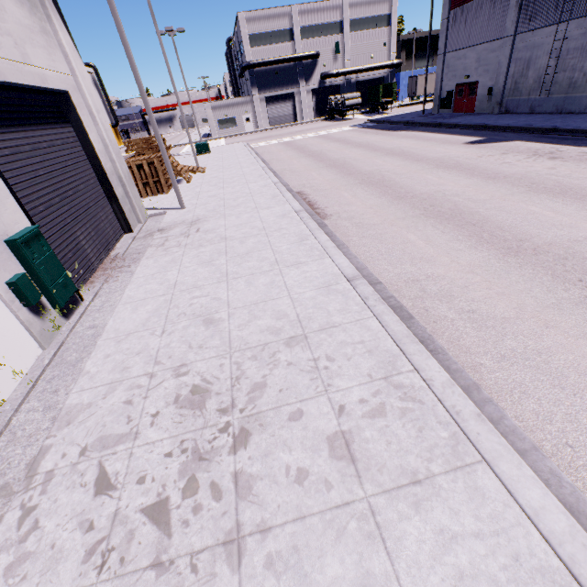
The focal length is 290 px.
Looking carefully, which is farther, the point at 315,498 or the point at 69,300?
the point at 69,300

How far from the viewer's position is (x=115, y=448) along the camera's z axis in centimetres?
364

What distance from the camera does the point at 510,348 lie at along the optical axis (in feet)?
14.3

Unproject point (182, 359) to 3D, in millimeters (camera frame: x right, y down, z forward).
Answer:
(-1806, 1087, 4797)

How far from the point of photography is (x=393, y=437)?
326 cm

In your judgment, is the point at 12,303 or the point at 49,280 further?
the point at 49,280

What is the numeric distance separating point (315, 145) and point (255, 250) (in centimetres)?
2144

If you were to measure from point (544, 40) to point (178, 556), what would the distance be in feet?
103

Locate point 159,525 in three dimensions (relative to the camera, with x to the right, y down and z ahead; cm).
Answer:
(-132, 227, 288)

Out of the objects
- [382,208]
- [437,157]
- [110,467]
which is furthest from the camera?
[437,157]

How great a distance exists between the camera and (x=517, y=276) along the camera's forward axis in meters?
5.82

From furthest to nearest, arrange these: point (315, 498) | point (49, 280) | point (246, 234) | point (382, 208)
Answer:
point (382, 208)
point (246, 234)
point (49, 280)
point (315, 498)

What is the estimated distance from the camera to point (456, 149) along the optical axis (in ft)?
52.9

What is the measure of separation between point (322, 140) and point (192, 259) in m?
24.2

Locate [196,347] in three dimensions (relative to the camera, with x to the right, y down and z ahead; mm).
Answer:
(-1654, 917, 5016)

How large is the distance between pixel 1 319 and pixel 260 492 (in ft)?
17.3

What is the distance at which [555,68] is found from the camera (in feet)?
62.8

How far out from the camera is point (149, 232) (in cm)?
1125

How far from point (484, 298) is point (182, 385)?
543cm

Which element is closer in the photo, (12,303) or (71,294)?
(12,303)

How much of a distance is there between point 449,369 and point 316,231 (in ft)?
17.8

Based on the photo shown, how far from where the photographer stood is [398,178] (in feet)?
42.7

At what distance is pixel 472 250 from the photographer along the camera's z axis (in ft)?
22.6
